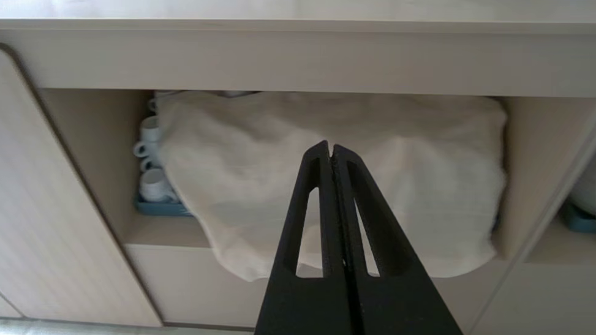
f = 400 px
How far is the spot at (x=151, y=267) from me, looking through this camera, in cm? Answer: 89.0 cm, roughly.
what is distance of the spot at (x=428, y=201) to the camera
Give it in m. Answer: Estimated at 0.764 m.
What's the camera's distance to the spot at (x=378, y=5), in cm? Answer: It's about 50.3 cm away.
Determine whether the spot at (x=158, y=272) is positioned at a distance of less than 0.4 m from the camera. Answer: nope
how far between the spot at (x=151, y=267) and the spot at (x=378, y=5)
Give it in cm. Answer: The distance is about 72.2 cm.
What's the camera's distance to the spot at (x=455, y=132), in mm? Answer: 763 mm from the camera.
